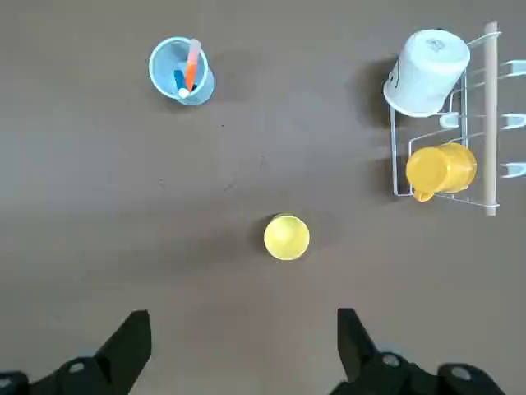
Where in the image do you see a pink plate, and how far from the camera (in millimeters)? Pink plate not visible.
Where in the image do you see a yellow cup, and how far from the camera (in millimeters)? <286, 236>, 543 mm
